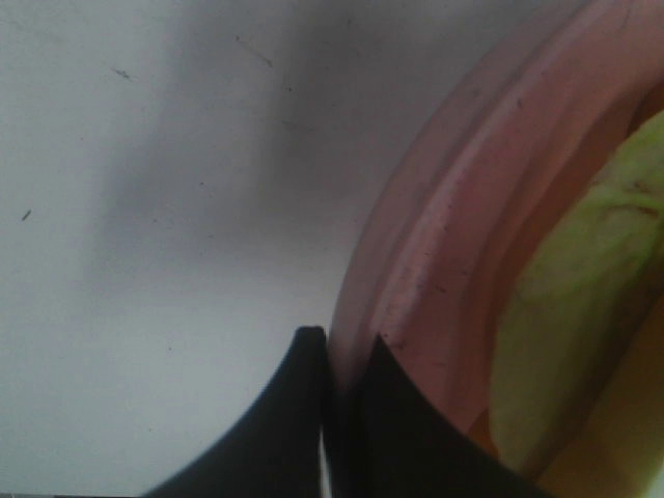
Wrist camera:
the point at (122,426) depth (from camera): 20.1 centimeters
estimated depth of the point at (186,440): 21.2 centimeters
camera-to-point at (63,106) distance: 15.8 centimeters
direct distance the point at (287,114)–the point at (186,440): 13.7 centimeters
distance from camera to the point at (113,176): 16.9 centimeters
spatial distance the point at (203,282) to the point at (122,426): 6.6 centimeters
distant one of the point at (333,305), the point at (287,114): The point at (333,305)
